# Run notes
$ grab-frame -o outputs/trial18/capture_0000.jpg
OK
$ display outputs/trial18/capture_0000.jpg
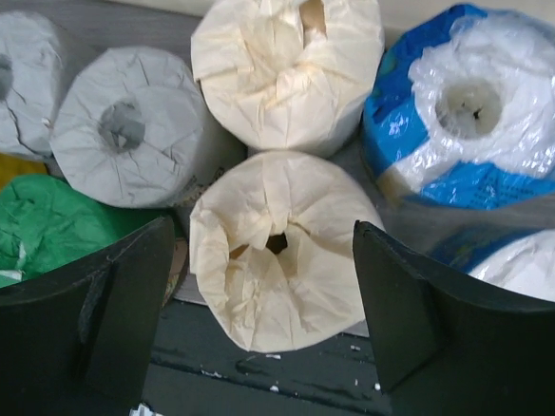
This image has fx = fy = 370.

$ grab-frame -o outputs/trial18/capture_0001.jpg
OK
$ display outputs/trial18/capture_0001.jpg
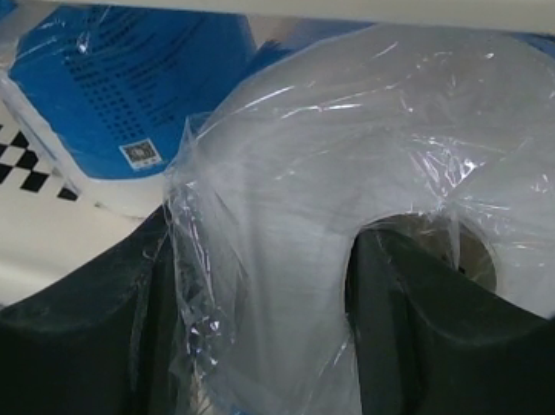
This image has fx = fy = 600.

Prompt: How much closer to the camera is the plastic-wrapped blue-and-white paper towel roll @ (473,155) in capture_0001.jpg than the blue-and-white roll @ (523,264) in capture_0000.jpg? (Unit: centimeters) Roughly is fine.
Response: 5 centimetres

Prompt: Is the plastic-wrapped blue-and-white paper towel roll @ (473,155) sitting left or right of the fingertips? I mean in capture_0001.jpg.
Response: Right

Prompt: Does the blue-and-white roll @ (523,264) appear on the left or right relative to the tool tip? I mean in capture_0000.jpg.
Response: Right

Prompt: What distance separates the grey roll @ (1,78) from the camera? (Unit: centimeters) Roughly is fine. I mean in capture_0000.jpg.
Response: 26 centimetres

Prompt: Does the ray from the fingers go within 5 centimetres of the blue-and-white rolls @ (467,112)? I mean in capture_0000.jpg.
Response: No

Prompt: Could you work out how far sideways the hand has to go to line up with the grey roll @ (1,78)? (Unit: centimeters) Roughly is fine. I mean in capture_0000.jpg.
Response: 18 centimetres left

